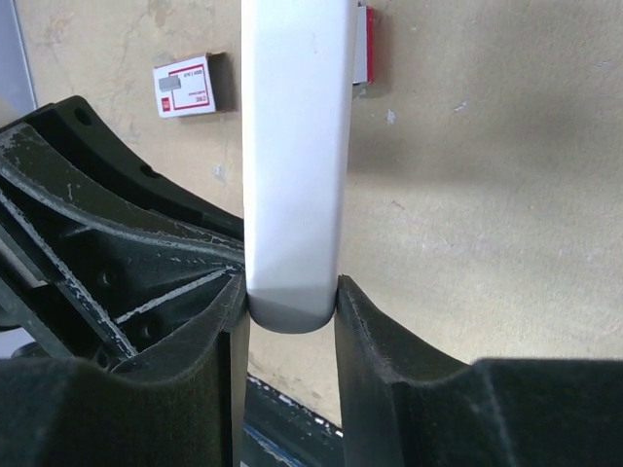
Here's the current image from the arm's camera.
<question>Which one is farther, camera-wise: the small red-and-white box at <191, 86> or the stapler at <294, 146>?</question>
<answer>the small red-and-white box</answer>
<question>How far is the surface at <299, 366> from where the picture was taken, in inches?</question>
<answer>13.0 in</answer>
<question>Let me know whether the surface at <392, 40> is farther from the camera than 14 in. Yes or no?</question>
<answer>no</answer>
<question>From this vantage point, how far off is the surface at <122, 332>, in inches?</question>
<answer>6.3 in</answer>
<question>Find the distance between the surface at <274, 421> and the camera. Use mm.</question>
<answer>367 mm</answer>
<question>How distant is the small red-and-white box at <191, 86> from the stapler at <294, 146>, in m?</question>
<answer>0.217 m</answer>
